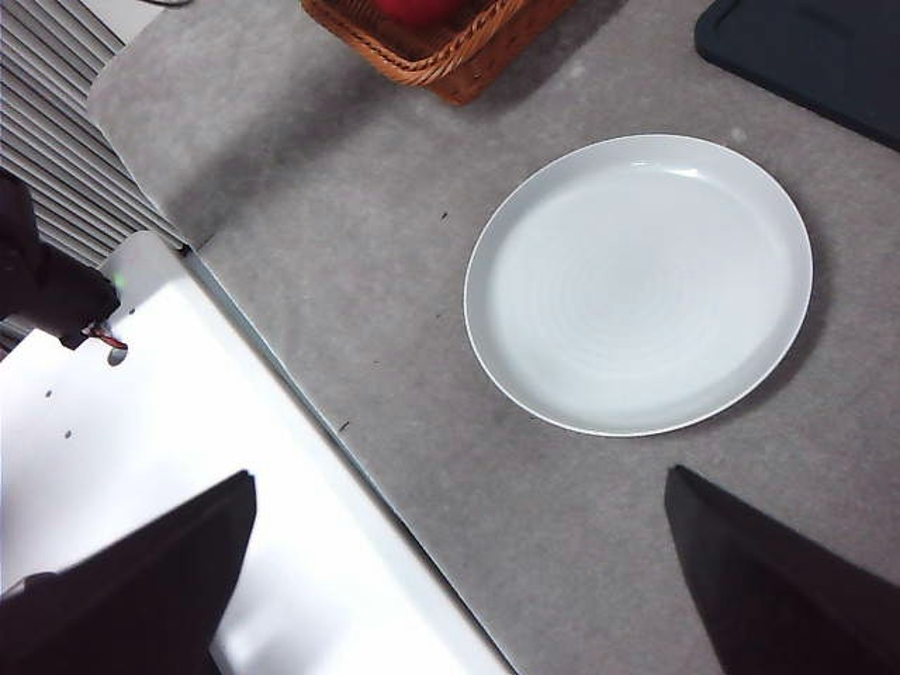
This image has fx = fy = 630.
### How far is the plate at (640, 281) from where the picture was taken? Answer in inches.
14.2 in

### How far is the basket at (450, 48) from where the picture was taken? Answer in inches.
16.0 in

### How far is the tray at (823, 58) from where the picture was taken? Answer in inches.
14.6 in

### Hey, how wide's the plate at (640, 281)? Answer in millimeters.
185 mm

